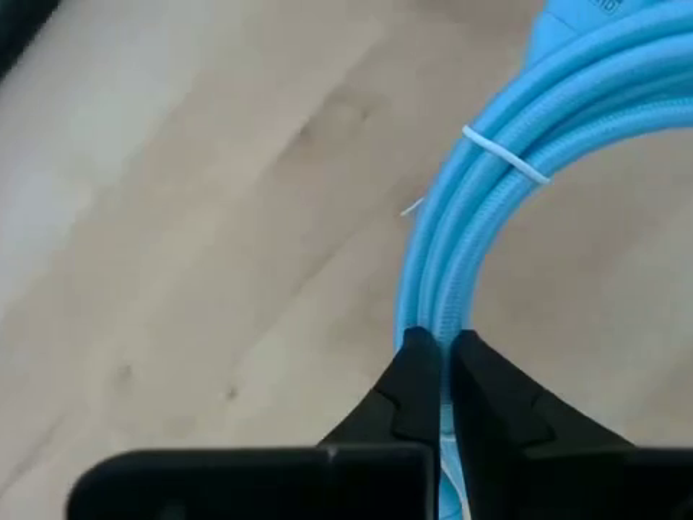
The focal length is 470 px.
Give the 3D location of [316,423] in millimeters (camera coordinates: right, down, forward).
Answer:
(-13, 75, 215)

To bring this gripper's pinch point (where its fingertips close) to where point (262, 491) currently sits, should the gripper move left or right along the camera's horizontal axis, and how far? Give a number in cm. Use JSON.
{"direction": "left", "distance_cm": 2.8}

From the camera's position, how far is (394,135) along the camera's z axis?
188mm

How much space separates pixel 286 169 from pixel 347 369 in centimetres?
9.0

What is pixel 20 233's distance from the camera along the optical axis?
224 mm

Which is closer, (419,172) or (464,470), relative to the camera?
(464,470)

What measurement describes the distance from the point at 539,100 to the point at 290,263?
5.23 inches

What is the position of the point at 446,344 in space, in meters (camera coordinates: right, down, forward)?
(0.022, 0.018, 0.098)

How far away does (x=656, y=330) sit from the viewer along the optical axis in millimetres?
182

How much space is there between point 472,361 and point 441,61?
137 mm

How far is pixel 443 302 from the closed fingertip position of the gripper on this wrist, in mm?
13

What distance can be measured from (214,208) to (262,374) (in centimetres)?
7.6

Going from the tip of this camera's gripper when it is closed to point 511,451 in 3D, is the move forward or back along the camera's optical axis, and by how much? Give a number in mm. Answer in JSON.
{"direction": "back", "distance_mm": 49}

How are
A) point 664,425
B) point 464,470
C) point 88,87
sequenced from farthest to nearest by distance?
1. point 88,87
2. point 664,425
3. point 464,470

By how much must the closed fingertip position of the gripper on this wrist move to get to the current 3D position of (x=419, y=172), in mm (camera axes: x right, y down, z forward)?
(8, -56, 81)

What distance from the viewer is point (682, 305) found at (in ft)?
0.585

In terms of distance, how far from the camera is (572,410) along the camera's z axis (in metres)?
0.065

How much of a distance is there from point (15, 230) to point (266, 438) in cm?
14.7

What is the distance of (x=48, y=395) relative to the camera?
0.775 feet

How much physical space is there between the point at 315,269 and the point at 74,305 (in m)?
0.114

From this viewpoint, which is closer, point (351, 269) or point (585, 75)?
point (585, 75)

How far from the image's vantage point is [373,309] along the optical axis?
7.94 inches

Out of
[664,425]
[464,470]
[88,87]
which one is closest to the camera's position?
[464,470]

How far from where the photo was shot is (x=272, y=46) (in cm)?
19.1

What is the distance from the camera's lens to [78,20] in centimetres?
20.3

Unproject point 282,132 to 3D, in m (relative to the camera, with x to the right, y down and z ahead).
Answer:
(-0.026, -0.052, 0.196)
